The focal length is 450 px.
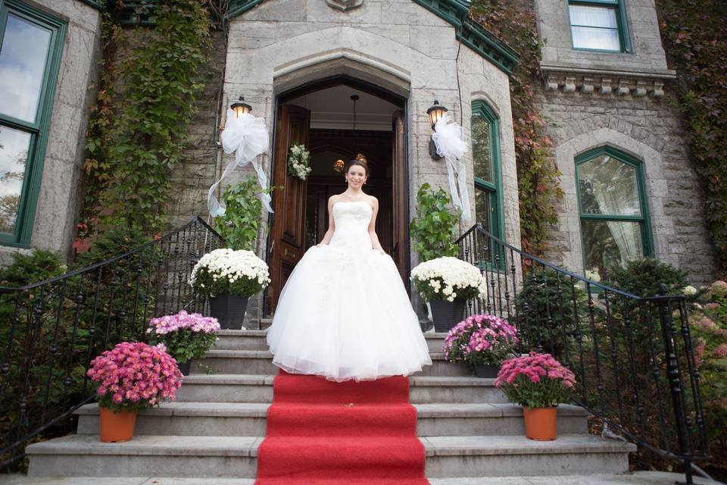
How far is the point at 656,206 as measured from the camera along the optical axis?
7.13m

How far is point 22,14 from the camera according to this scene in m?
5.18

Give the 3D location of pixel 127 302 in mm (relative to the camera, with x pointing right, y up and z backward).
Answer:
(-2205, -563, -4199)

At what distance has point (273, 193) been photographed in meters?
5.93

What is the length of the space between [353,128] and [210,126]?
329 cm

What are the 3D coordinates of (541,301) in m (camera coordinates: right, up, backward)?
(1.74, -0.58, -4.40)

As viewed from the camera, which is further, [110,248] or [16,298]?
[110,248]

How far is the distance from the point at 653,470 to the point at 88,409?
4.05 m

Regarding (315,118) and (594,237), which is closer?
(594,237)

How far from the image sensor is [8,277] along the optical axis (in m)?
3.70

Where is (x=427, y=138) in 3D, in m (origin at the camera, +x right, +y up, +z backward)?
(0.82, 1.33, -5.75)

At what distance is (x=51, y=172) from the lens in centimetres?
513

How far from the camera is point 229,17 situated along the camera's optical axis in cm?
587

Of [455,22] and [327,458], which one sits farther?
[455,22]

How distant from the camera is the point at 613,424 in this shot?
3.08 meters

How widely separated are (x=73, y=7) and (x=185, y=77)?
149 cm

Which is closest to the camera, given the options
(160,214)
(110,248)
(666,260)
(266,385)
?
(266,385)

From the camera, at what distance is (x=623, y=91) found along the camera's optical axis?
24.6 ft

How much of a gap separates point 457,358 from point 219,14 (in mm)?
5476

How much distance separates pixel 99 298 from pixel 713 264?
8.29m

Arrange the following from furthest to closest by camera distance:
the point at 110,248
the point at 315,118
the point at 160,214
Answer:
the point at 315,118 → the point at 160,214 → the point at 110,248

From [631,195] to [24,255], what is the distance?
8.21 m

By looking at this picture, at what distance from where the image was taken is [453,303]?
4.66 m
